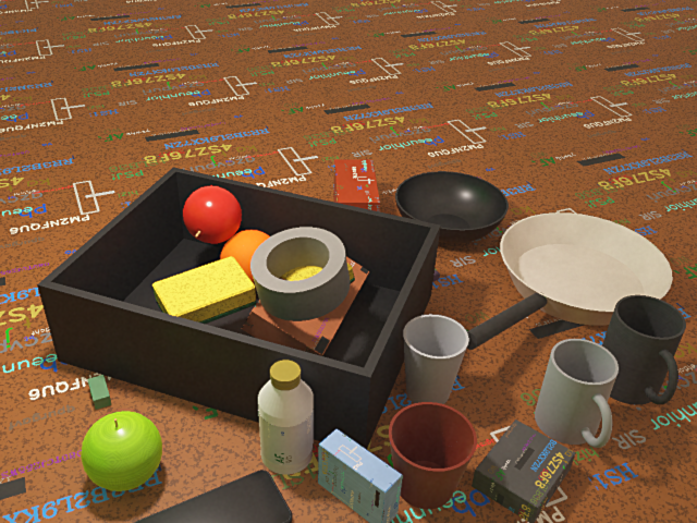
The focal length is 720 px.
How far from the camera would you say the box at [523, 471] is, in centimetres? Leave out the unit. 75.2
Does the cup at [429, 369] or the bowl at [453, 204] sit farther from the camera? bowl
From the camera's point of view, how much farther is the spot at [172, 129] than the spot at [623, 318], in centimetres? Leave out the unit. 53.1
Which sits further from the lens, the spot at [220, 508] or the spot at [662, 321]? spot at [662, 321]
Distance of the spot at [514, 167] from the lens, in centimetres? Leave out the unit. 134.6
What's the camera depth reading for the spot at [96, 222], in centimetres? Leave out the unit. 114.7
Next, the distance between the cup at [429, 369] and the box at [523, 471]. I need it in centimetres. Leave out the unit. 14.4
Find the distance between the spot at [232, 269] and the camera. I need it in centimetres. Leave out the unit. 88.1
